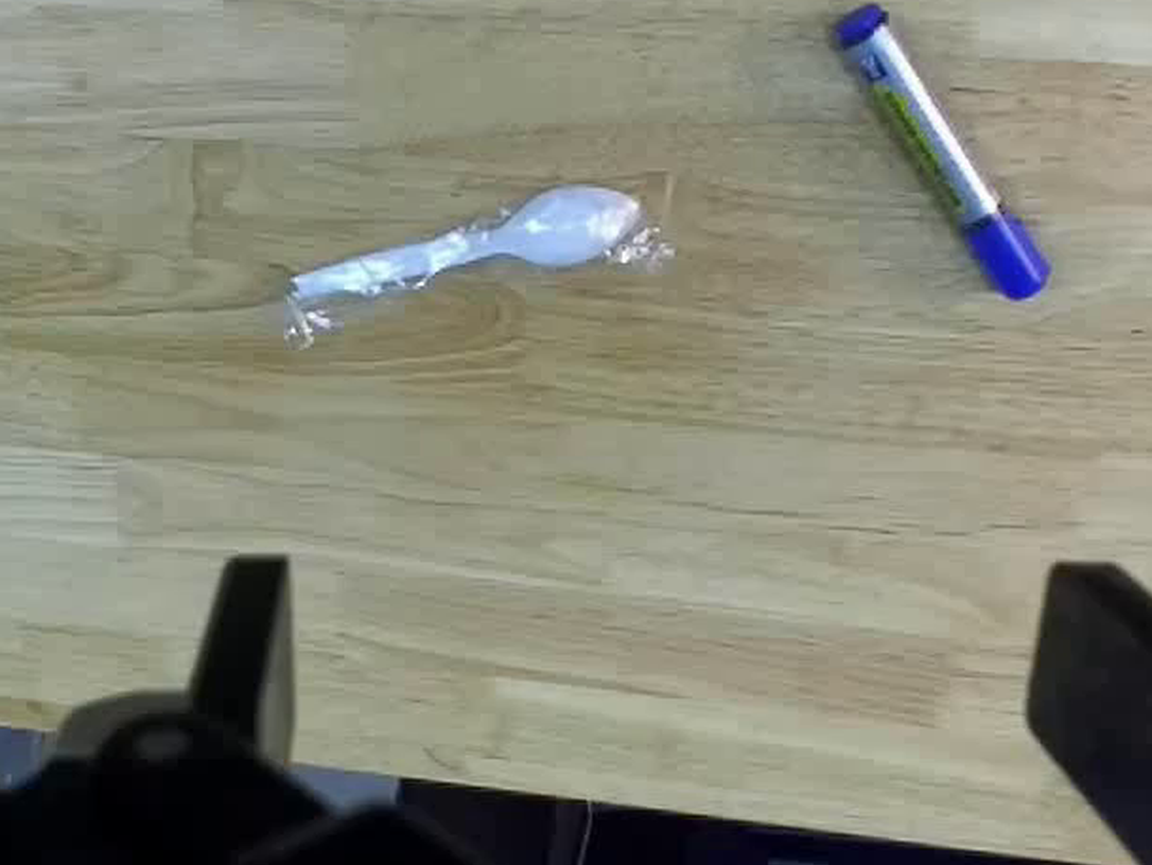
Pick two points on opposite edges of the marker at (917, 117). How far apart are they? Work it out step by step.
Actual size ≈ 13.0 cm
Opposite edges: (849, 12), (1033, 294)
Size in pixels = √((1033 - 849)² + (294 - 12)²) = 337 px
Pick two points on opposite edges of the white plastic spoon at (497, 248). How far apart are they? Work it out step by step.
Actual size ≈ 12.3 cm
Opposite edges: (358, 295), (637, 202)
Size in pixels = √((637 - 358)² + (295 - 202)²) = 294 px
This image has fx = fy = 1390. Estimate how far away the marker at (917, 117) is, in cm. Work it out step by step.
Distance = focal length · actual size / size in pixels = 1390 · 13.0 / 337 = 53.6 cm
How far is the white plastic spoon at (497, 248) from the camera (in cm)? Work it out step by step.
Distance = focal length · actual size / size in pixels = 1390 · 12.3 / 294 = 58.2 cm
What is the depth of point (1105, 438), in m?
0.568
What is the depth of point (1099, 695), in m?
0.145
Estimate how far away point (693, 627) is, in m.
0.644
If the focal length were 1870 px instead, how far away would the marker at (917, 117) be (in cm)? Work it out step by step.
Distance = focal length · actual size / size in pixels = 1870 · 13.0 / 337 = 72.1 cm
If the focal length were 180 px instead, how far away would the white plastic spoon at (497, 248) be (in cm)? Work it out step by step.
Distance = focal length · actual size / size in pixels = 180 · 12.3 / 294 = 7.5 cm
